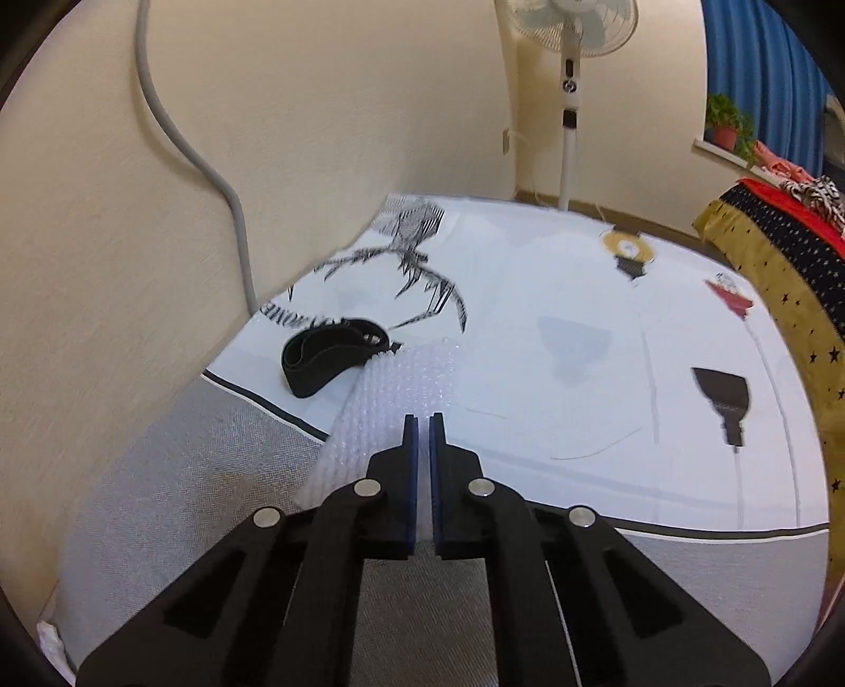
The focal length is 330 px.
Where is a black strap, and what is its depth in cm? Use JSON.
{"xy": [322, 365], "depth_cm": 17.9}
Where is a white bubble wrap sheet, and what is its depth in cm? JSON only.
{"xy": [402, 391], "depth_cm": 17.7}
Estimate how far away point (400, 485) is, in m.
0.085
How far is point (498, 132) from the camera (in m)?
0.804
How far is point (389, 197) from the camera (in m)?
0.378
